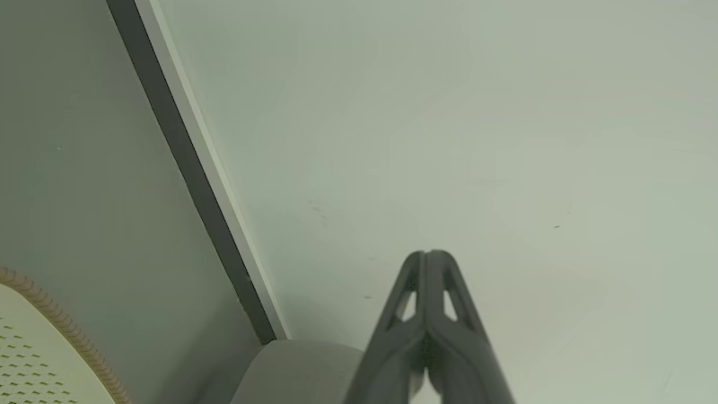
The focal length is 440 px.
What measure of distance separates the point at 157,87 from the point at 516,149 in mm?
508

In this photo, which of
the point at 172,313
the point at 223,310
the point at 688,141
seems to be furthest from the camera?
the point at 223,310

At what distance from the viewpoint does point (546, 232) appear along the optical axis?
0.587 metres

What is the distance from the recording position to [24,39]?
0.543m

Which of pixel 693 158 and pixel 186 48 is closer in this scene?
pixel 693 158

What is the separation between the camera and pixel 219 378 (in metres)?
0.800

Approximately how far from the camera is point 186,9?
1.977ft

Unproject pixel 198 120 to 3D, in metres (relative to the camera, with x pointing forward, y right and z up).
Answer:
(0.673, -0.227, 0.115)

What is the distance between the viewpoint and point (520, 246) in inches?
24.43

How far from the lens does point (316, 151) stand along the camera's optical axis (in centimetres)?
66.4

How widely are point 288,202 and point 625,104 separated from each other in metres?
0.498

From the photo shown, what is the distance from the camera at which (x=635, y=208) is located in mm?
533

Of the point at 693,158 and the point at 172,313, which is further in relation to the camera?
the point at 172,313

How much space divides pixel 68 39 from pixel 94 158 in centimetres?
14.7

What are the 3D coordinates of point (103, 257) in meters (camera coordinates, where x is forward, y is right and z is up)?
(0.626, -0.344, -0.076)

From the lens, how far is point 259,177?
700 mm

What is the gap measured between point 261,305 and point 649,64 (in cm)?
72.5

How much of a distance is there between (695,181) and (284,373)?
670 mm

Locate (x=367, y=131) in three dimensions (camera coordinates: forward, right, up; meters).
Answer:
(0.638, 0.015, 0.100)

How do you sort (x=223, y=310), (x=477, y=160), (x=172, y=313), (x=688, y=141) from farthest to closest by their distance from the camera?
(x=223, y=310), (x=172, y=313), (x=477, y=160), (x=688, y=141)

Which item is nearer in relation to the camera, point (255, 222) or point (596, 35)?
point (596, 35)

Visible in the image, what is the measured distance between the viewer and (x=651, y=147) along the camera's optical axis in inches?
19.63

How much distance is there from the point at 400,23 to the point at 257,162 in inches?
11.43
